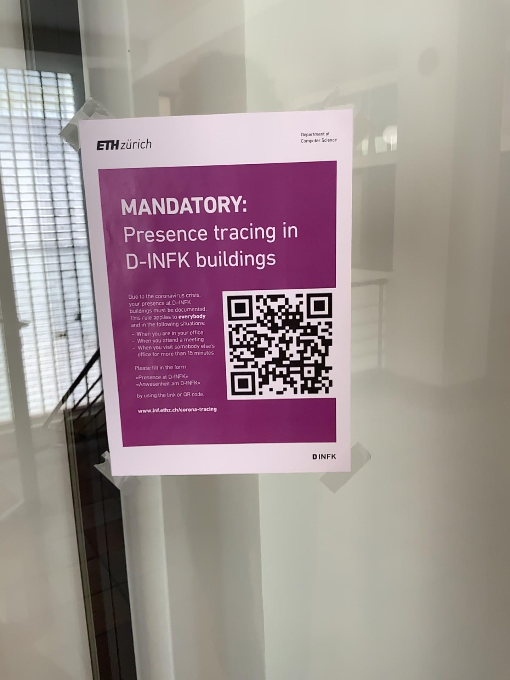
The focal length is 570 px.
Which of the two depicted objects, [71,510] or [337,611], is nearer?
[71,510]

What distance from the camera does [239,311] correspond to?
471mm

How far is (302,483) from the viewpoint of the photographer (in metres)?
1.13

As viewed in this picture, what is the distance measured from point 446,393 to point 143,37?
0.73 m

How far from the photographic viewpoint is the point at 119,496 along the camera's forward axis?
1.02 metres

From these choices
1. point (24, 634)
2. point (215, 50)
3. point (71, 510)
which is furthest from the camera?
point (24, 634)

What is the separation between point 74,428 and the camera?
0.99 metres

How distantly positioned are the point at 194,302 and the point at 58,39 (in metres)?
0.60

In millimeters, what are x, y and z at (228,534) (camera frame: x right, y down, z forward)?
(-51, 406, 1148)

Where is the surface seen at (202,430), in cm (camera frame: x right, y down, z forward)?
(-5, 8, 49)

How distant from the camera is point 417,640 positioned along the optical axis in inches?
41.2

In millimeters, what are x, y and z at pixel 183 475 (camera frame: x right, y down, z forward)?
(-121, 244, 973)

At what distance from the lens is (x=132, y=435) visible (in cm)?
49

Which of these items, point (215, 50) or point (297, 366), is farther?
point (215, 50)

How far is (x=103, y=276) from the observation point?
47 cm

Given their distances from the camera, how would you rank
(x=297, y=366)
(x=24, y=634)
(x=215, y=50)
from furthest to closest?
1. (x=24, y=634)
2. (x=215, y=50)
3. (x=297, y=366)

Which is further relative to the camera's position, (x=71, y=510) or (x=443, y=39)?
(x=71, y=510)

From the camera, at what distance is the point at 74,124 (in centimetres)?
51

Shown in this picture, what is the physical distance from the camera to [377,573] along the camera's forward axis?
1069 mm

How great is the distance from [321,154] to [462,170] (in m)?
0.49

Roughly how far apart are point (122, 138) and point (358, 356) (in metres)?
0.66

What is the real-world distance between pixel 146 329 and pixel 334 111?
0.81ft

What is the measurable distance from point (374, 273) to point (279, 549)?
62cm
